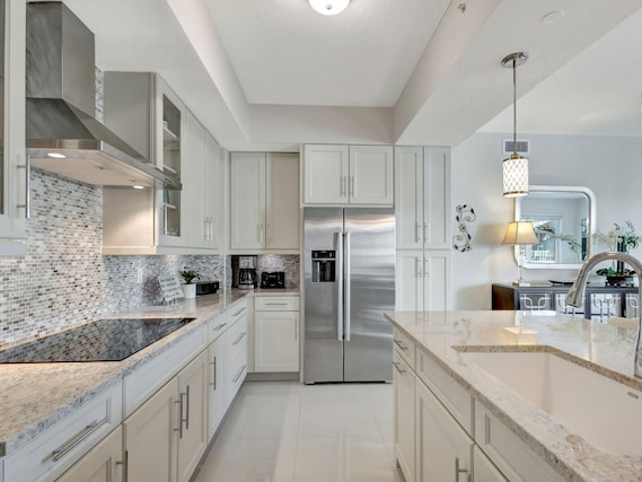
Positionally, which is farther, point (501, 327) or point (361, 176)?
point (361, 176)

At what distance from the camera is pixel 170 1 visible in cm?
158

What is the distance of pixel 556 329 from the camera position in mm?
1787

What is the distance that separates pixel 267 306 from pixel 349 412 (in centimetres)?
127

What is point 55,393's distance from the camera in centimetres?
106

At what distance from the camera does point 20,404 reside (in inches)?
38.9

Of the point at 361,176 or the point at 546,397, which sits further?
the point at 361,176

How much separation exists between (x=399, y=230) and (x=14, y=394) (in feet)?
10.5

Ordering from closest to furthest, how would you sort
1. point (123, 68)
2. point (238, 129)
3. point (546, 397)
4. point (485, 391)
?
point (485, 391) → point (546, 397) → point (123, 68) → point (238, 129)

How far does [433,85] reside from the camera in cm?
239

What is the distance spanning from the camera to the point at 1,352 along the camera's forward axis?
1.46m

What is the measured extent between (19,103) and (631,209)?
5.65m

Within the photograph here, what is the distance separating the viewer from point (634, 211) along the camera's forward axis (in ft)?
14.0

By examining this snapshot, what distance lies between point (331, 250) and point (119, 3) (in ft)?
8.01

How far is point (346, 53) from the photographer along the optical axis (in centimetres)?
264

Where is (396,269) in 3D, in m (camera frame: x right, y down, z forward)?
(0.78, 0.29, 3.70)

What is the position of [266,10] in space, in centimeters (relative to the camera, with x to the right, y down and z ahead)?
(-32, -138, 218)

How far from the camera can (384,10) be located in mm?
2139

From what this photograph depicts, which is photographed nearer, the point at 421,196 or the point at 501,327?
the point at 501,327

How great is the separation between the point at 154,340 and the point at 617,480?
5.41 ft

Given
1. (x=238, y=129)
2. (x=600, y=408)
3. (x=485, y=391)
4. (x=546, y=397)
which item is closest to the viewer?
(x=485, y=391)

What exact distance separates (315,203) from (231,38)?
1613 mm

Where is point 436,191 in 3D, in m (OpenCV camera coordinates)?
(1.21, -0.52, 3.74)
